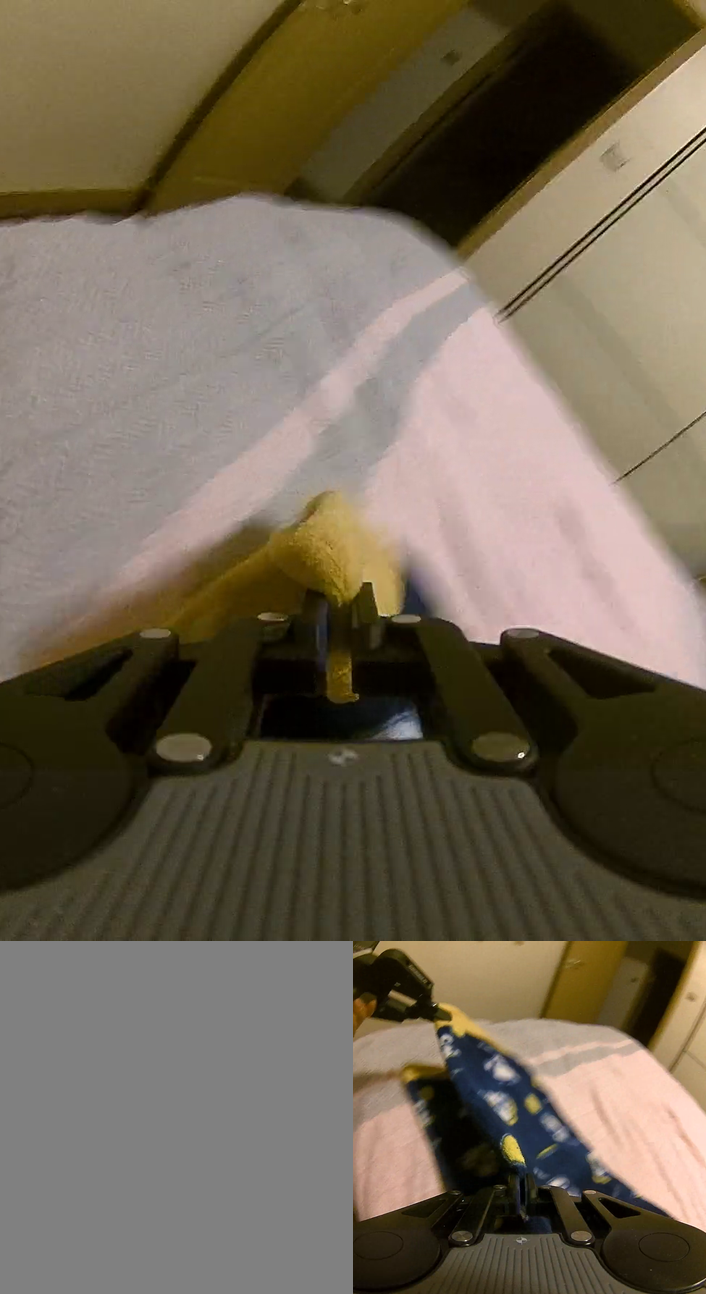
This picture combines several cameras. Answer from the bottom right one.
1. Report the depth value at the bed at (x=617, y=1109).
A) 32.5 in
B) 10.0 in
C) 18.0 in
C
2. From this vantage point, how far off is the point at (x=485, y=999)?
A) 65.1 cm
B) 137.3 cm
B
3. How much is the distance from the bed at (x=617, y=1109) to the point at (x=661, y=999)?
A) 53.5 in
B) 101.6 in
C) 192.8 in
B
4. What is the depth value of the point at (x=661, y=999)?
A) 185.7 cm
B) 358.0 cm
A
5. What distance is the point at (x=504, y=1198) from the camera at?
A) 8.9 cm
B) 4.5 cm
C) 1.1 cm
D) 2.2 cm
A
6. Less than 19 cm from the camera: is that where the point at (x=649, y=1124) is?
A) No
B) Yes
A
